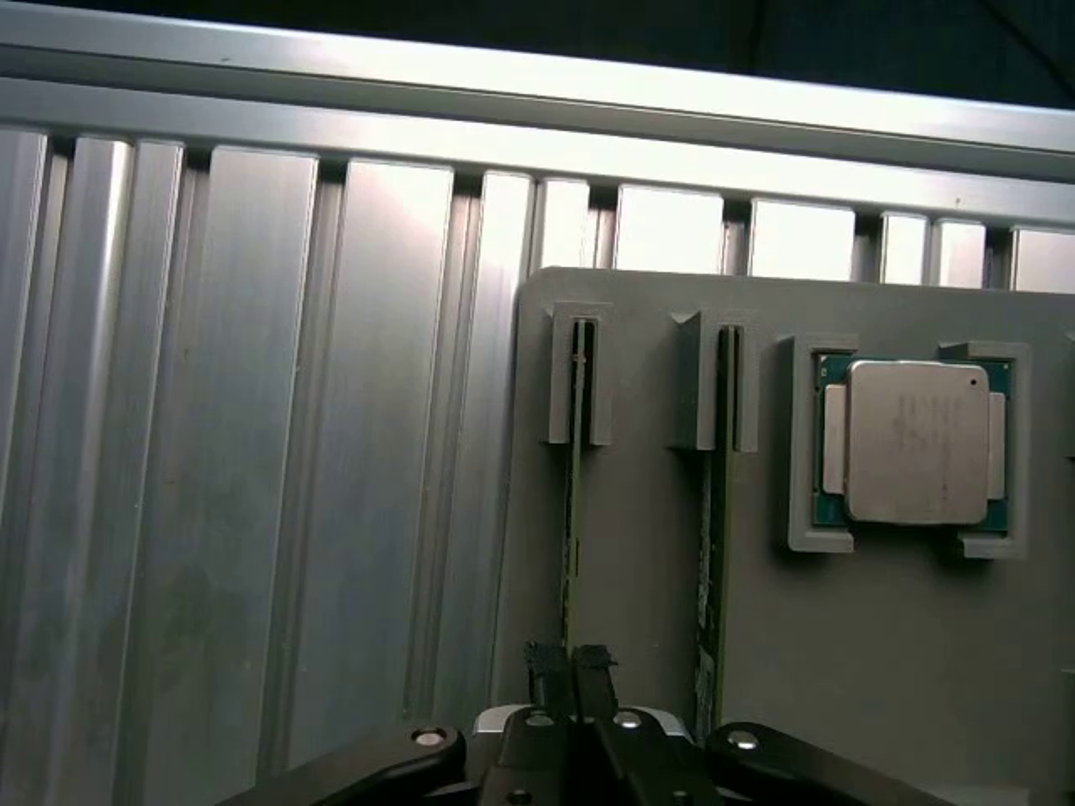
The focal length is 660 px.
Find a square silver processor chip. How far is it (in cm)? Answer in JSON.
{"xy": [916, 412], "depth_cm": 17.2}
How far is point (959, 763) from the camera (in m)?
0.183
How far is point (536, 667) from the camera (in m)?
0.125
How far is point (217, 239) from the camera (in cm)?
19.1
